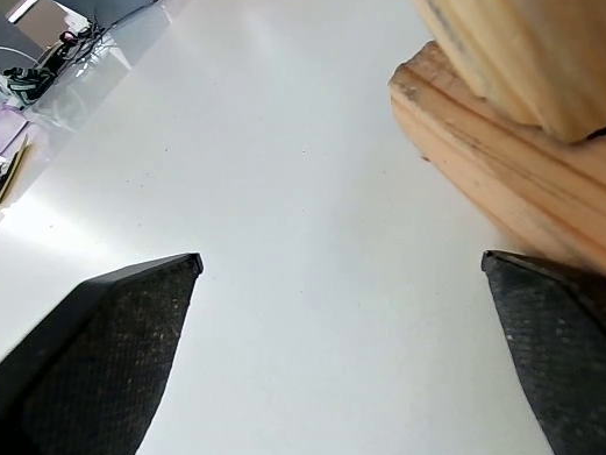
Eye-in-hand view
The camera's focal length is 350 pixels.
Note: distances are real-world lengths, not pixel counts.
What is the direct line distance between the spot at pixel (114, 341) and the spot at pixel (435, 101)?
10.1cm.
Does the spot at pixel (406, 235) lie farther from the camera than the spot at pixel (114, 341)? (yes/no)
Yes.
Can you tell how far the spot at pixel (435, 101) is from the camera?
10.4cm.
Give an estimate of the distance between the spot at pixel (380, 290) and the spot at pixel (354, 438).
4.3cm.
